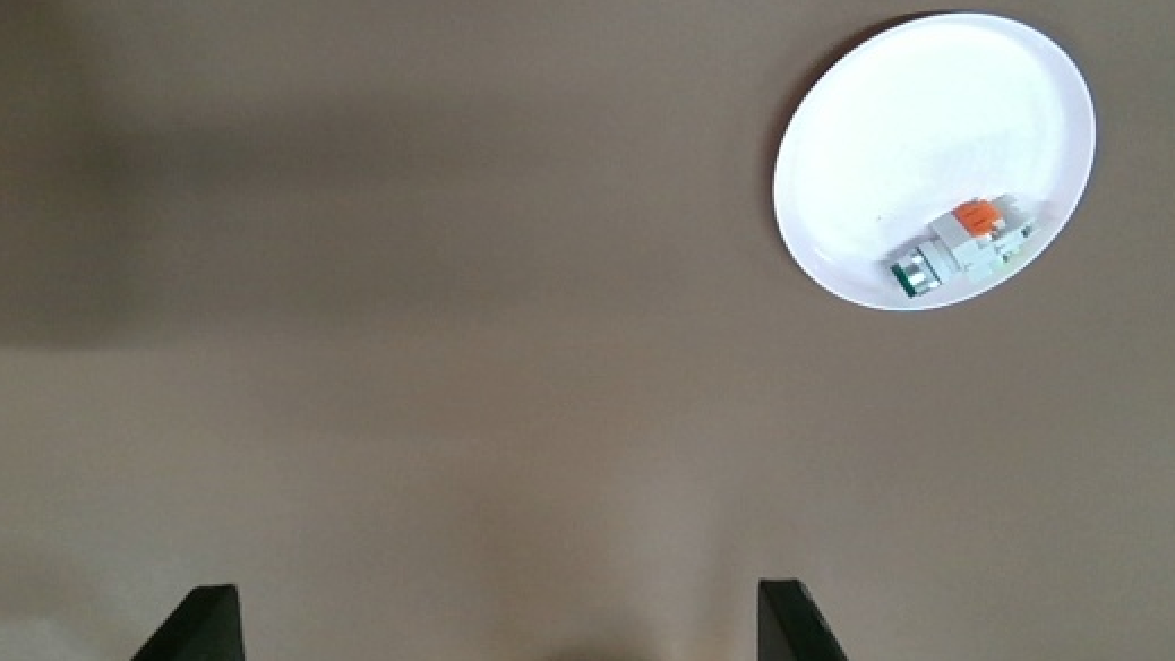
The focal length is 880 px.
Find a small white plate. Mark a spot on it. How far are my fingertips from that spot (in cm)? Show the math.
Where the fingertips would meet: at (499, 598), depth ≈ 16.4 cm
Small white plate: at (956, 107), depth ≈ 50.7 cm
Forward = object depth − fingertip depth = 50.7 − 16.4 = 34.3 cm
Right of the fingertips ≈ 24.3 cm
Down from the fingertips ≈ -16.0 cm
Distance = √(forward² + right² + down²) = √(34.3² + 24.3² + (-16.0)²) = 45.0 cm
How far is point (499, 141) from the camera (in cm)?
52.0
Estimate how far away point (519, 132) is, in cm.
51.8
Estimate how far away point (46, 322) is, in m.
0.580
